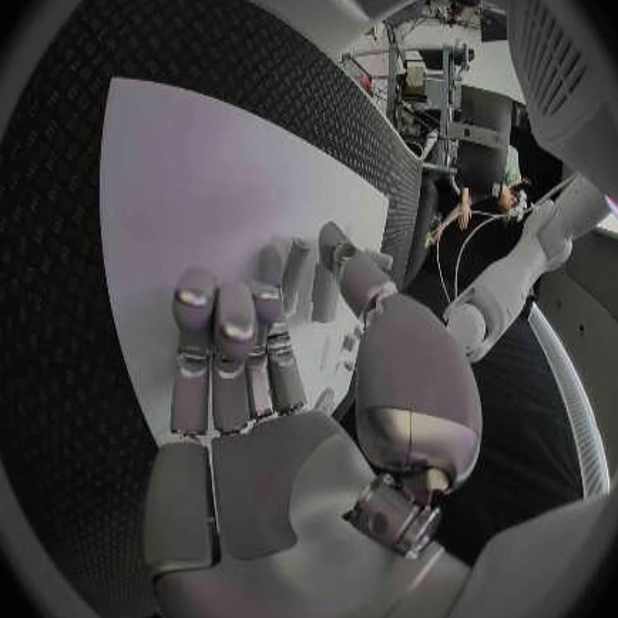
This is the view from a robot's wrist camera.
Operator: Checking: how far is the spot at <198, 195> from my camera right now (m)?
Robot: 0.089 metres
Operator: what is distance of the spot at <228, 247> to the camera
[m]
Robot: 0.115 metres
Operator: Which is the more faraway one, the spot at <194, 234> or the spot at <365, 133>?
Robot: the spot at <365, 133>
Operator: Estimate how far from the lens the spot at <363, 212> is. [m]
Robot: 0.244 metres
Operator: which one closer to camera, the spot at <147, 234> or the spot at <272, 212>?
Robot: the spot at <147, 234>
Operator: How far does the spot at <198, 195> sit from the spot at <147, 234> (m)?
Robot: 0.033 metres
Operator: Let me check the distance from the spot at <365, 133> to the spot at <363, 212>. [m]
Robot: 0.088 metres
